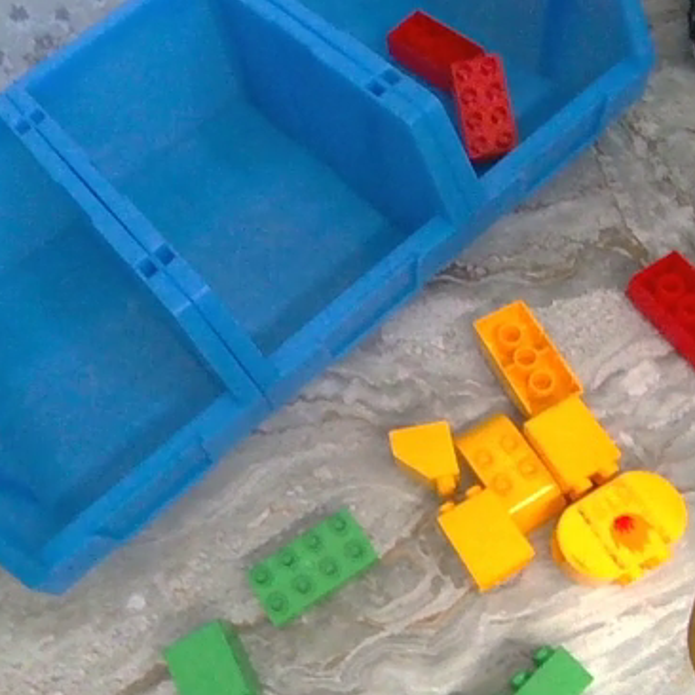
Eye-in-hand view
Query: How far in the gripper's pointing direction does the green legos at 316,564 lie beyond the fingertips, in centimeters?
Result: 22.8 cm
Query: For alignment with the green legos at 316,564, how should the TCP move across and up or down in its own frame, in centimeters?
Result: right by 0.3 cm, then down by 20.1 cm
